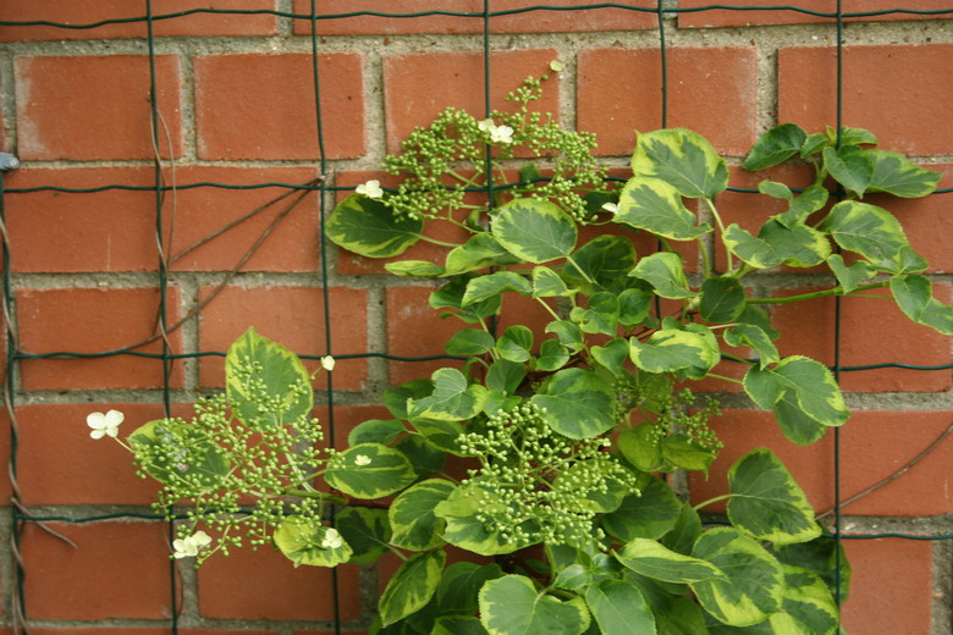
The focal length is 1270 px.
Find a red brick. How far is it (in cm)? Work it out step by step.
Position in the image: (689, 95)
Edges: (577, 93), (755, 95)
Apparent size = √((755 − 577)² + (95 − 93)²) = 178 px
Physical size ≈ 10.3 cm
Distance = focal length × physical size ÷ apparent size = 1270 × 10.3 ÷ 178 = 73.5 cm
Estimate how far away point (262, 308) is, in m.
0.752
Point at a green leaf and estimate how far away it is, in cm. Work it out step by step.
Position in the image: (798, 397)
Edges: (749, 369), (843, 421)
Apparent size = √((843 − 749)² + (421 − 369)²) = 107 px
Physical size ≈ 5.6 cm
Distance = focal length × physical size ÷ apparent size = 1270 × 5.6 ÷ 107 = 66.5 cm
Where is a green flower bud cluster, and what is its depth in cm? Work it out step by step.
Position in the image: (467, 158)
Edges: (386, 170), (591, 150)
Apparent size = √((591 − 386)² + (170 − 150)²) = 206 px
Physical size ≈ 11.8 cm
Distance = focal length × physical size ÷ apparent size = 1270 × 11.8 ÷ 206 = 72.7 cm
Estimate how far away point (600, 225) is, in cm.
72.6
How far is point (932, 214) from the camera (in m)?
0.730
